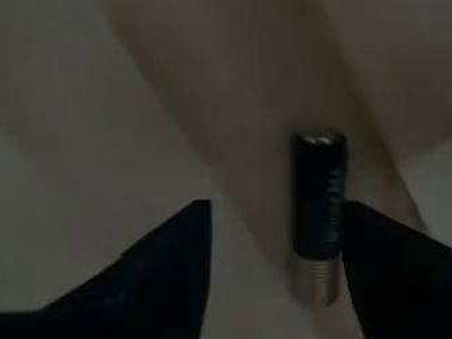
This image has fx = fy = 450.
[INFO] the small battery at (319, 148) offset from gripper (L/R): right 1 cm
[INFO] the small battery range from camera: 11 cm
